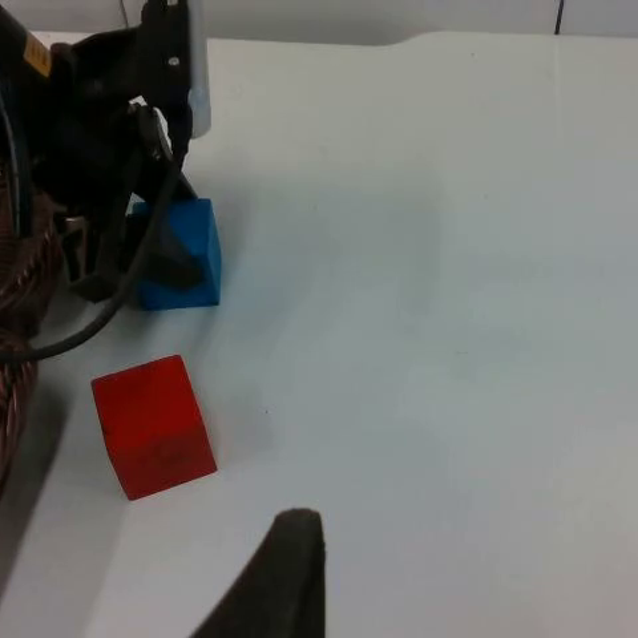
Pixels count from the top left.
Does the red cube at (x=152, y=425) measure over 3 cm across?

Yes

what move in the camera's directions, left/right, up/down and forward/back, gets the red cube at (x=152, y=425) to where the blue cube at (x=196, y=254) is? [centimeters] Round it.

Right: 1 cm, up: 9 cm, forward: 8 cm

